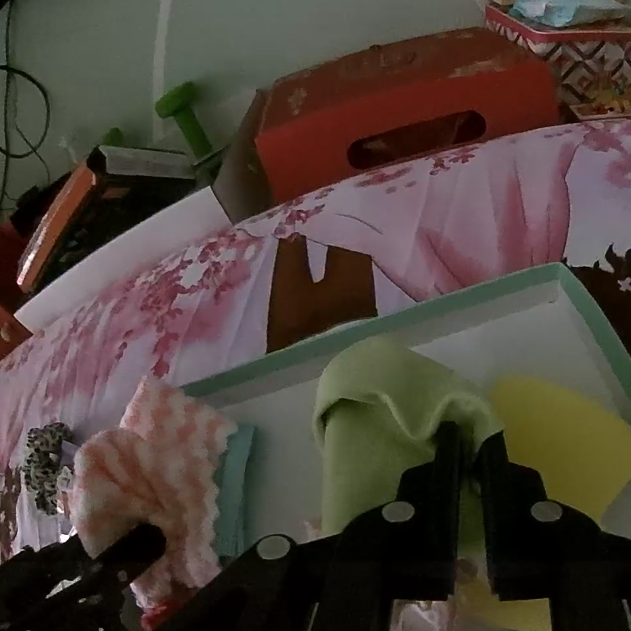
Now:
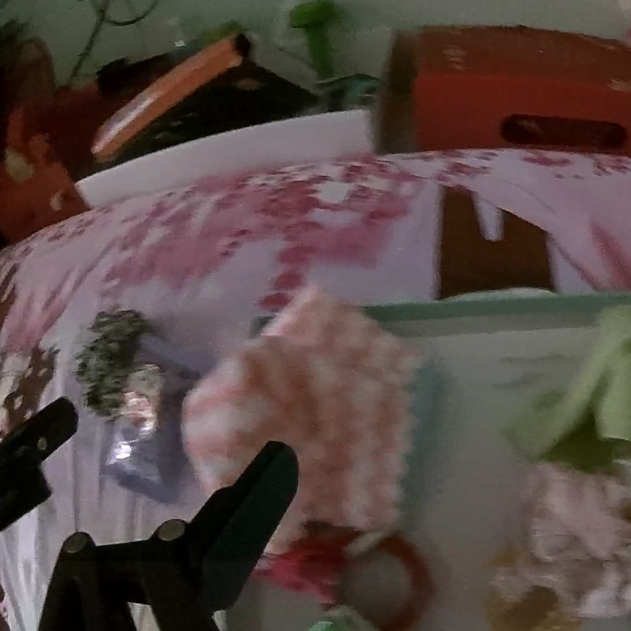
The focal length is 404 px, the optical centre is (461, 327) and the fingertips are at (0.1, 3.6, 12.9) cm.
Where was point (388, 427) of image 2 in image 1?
[201, 497]
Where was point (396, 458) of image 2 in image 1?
[209, 524]
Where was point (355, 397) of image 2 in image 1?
[167, 476]
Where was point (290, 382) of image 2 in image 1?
[127, 467]
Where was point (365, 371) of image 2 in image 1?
[183, 448]
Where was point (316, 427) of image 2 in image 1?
[158, 502]
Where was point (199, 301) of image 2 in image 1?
[103, 403]
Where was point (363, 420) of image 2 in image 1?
[181, 494]
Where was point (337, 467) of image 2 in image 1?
[180, 534]
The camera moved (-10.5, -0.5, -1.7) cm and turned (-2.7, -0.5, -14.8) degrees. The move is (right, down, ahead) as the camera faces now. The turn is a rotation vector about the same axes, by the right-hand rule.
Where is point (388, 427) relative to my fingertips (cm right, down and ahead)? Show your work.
Same point in image 1: (201, 497)
Lens distortion: too large to triangulate
Depth by eye ≈ 16.5 cm
Right of the camera ≈ -3.1 cm
Down from the camera ≈ 4.2 cm
Offset = (right, down, depth) − fingertips = (-3.1, 4.2, 16.5) − (0.1, 3.6, 12.9) = (-3.2, 0.6, 3.6) cm
Would the fingertips close on that exact spot? no
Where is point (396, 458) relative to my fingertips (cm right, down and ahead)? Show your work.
Same point in image 1: (209, 524)
Lens distortion: too large to triangulate
Depth by eye ≈ 16.2 cm
Right of the camera ≈ -2.7 cm
Down from the camera ≈ 5.5 cm
Offset = (right, down, depth) − fingertips = (-2.7, 5.5, 16.2) − (0.1, 3.6, 12.9) = (-2.8, 1.9, 3.3) cm
Would the fingertips close on that exact spot? no
